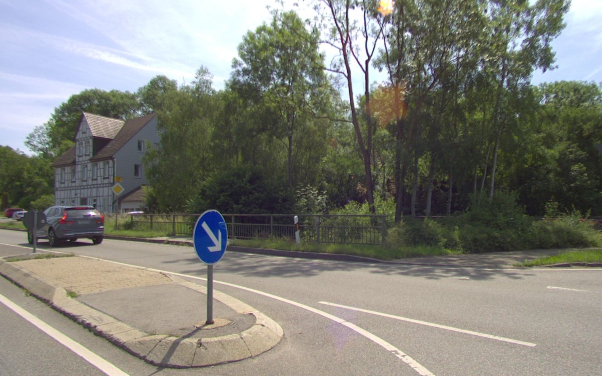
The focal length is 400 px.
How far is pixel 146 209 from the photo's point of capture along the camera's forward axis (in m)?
44.0

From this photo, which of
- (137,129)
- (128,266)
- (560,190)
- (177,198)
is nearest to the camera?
(128,266)

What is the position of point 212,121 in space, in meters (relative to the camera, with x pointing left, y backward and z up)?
(7.46, -34.32, 5.48)

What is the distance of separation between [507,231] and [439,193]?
19407 mm

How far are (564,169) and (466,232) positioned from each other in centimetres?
2178

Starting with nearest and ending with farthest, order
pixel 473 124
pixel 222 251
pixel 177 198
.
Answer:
pixel 222 251
pixel 473 124
pixel 177 198

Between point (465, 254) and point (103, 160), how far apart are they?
46.7 meters

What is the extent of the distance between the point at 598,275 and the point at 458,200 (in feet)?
82.8

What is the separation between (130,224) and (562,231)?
2160 cm

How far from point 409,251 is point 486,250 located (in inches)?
164

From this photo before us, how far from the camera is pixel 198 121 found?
3141 cm

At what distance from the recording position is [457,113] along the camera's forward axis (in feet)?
64.2

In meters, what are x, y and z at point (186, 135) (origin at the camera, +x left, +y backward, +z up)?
(9.32, -33.25, 4.19)

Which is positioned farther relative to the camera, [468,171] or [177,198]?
[177,198]

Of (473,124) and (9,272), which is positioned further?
(473,124)

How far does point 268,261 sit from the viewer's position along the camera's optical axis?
11.4 metres

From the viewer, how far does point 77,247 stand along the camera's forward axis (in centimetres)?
1647

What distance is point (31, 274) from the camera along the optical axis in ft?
27.2

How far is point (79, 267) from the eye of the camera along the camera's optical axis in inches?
357

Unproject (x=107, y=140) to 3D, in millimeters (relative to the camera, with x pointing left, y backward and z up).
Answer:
(25034, -52981, 6000)

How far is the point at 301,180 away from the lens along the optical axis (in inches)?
1248

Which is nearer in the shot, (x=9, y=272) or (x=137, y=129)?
(x=9, y=272)

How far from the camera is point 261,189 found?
2265 cm
